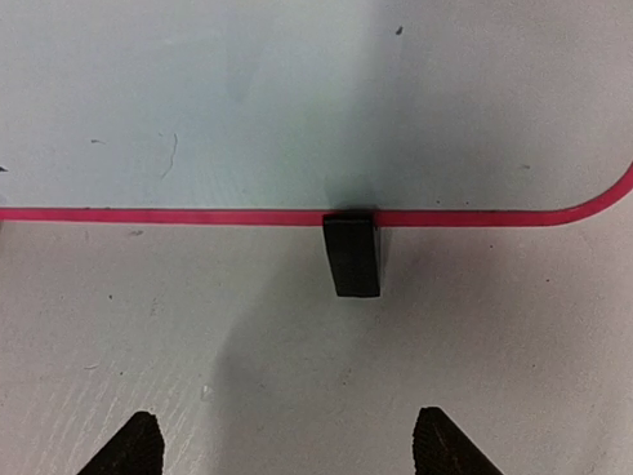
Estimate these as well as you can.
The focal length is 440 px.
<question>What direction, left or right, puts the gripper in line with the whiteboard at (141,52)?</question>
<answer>left</answer>
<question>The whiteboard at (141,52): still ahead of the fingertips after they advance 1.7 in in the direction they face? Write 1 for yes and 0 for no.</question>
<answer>0</answer>
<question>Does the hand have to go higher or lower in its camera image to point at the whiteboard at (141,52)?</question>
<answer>up</answer>
